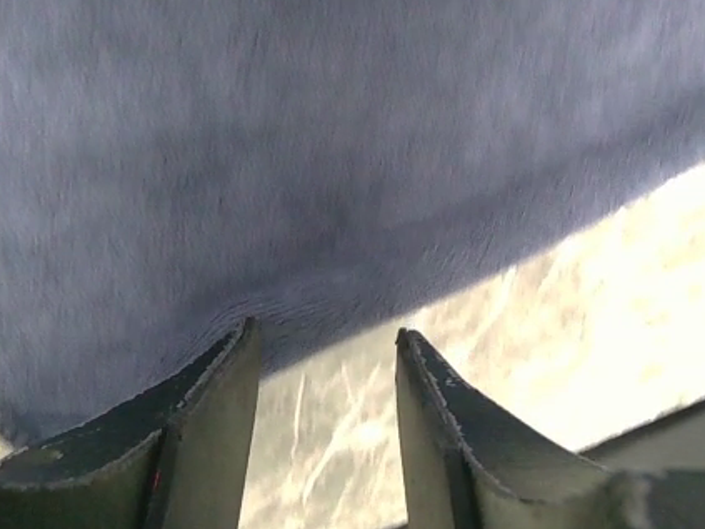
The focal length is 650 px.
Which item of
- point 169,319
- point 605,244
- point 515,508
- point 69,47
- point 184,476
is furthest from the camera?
point 605,244

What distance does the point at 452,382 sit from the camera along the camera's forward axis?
10.8cm

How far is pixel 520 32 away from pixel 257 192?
0.08 m

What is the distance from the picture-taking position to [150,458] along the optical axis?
0.251ft

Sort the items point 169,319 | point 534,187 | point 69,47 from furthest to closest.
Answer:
1. point 534,187
2. point 169,319
3. point 69,47

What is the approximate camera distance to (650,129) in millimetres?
202

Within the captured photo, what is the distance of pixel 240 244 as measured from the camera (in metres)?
0.16

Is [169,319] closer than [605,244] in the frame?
Yes

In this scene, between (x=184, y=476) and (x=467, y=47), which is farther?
(x=467, y=47)

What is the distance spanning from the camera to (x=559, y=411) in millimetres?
251

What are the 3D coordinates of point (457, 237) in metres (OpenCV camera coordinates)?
(0.030, -0.008, 0.189)

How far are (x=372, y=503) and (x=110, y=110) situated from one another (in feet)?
0.52

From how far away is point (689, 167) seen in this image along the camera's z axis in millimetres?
221

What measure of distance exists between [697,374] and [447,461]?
250mm

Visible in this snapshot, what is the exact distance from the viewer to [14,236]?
5.36 inches

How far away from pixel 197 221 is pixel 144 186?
1.5 cm

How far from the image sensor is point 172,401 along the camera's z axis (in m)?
0.10

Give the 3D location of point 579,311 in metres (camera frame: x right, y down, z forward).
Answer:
(0.080, 0.017, 0.230)

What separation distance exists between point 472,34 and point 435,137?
0.087ft

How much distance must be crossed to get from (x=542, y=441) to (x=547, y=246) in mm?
132

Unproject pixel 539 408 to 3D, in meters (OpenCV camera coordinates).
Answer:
(0.070, 0.054, 0.245)

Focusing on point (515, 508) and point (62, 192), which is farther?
point (62, 192)

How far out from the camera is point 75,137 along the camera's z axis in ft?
0.44
